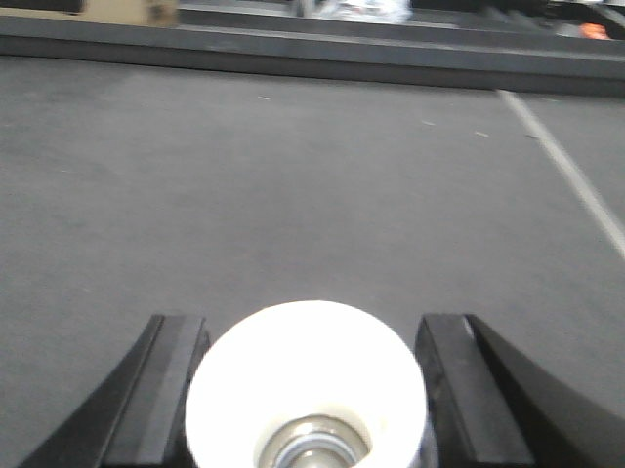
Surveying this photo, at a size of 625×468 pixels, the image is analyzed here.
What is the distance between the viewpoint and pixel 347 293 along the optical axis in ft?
1.721

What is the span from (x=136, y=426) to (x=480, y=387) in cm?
6.1

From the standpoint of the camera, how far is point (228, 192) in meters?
0.665

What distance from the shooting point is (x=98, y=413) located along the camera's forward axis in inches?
3.29

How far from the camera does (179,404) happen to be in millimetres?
89

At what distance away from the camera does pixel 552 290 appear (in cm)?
54.9

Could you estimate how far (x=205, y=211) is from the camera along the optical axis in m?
0.626

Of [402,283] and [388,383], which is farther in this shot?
[402,283]

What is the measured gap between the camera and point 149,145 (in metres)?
0.745

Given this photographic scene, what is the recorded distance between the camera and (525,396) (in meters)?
0.081

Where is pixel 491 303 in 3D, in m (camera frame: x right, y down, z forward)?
(0.194, 0.093, 0.528)

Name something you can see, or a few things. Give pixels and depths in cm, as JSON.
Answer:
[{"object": "belt", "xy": [292, 175], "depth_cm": 71.1}, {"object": "white round valve", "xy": [304, 385], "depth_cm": 12.2}]

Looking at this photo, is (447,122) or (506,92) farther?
(506,92)

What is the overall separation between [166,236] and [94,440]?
521 mm

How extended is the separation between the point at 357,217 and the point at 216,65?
1.751ft

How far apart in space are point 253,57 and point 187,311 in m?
0.646

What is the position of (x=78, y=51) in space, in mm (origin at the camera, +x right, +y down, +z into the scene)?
(-466, -335, 973)

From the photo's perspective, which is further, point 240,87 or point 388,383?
point 240,87
